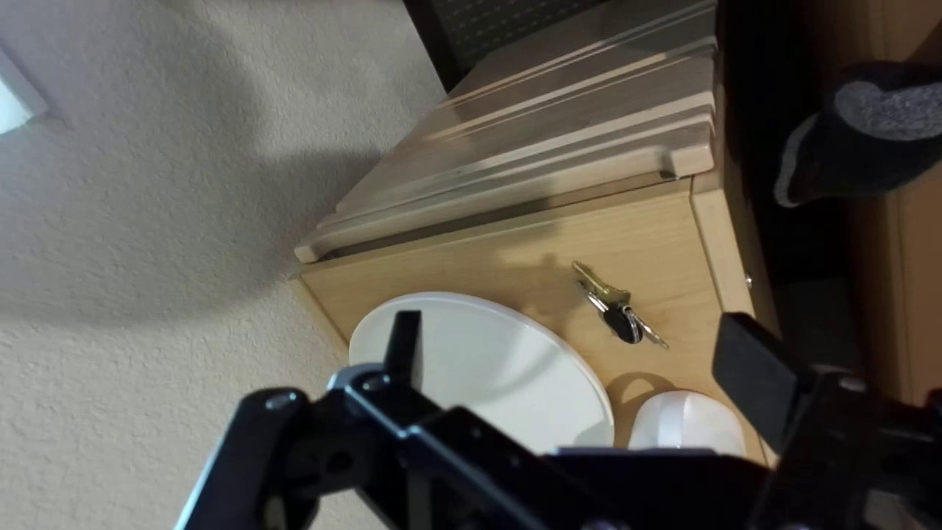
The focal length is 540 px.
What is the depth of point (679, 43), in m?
0.54
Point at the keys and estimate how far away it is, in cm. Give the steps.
Location: (620, 309)
Endpoints: (601, 318), (630, 297)
Apparent size = √((630 − 601)² + (318 − 297)²) = 36 px
Real size ≈ 2.6 cm
Depth = focal length × real size / apparent size = 540 × 2.6 / 36 = 39.0 cm
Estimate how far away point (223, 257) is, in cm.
62.2
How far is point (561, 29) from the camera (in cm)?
96.5
